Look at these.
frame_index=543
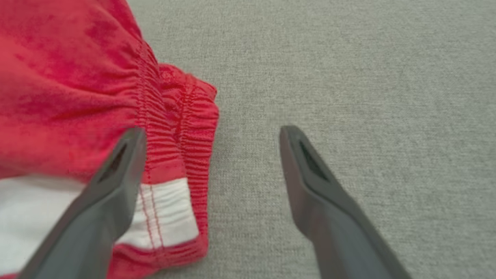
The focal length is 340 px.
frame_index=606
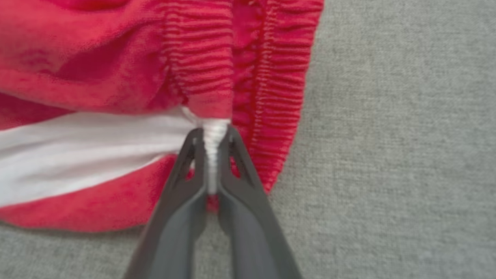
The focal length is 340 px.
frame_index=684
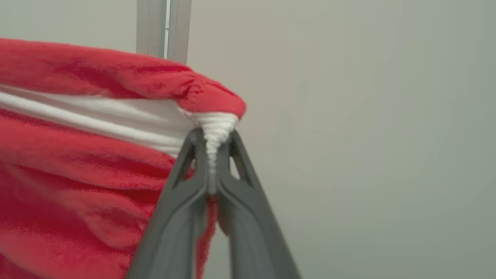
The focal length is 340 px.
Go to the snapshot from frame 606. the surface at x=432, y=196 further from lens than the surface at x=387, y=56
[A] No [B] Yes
A
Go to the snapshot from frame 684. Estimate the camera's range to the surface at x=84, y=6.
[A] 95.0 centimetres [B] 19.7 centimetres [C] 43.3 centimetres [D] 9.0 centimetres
C
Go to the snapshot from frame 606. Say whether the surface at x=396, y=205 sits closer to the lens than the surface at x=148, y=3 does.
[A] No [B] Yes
A
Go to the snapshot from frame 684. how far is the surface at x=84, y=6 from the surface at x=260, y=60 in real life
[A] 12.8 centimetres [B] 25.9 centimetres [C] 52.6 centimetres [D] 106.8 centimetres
B
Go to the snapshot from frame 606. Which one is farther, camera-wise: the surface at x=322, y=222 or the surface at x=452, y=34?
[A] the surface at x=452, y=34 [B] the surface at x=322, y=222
A
